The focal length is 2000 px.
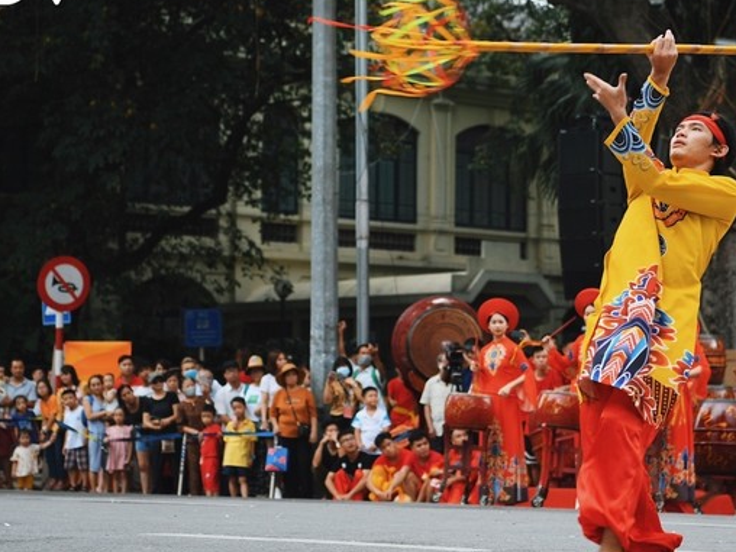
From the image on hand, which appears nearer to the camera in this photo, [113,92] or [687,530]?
[687,530]

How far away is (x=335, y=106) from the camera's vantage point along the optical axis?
896 inches

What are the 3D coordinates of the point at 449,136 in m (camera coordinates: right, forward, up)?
(2.04, 49.69, 3.47)

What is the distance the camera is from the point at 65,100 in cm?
3176

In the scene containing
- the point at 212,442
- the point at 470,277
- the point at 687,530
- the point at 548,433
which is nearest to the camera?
the point at 687,530

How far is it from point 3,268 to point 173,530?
2268cm

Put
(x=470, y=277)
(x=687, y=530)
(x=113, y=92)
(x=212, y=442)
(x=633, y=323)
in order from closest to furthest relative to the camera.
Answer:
1. (x=633, y=323)
2. (x=687, y=530)
3. (x=212, y=442)
4. (x=113, y=92)
5. (x=470, y=277)

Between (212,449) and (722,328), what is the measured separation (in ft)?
21.6

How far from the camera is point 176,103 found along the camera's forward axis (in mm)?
32034

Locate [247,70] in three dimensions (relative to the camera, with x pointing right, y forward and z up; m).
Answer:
(-2.01, 33.12, 3.41)

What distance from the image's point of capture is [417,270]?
49.4 meters

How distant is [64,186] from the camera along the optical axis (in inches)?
1315

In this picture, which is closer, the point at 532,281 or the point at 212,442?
the point at 212,442

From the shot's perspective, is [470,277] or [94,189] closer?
[94,189]

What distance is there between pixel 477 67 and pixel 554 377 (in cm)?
2745

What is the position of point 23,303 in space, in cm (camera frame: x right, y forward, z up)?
(-586, 3413, -47)

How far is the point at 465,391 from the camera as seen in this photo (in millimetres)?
20555

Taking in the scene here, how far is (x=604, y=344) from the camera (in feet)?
25.2

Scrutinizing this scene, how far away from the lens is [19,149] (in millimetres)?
40321

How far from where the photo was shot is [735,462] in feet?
56.6

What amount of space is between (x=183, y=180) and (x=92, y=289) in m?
2.45

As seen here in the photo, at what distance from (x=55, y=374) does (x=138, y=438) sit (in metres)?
1.92

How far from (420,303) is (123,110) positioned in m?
8.44
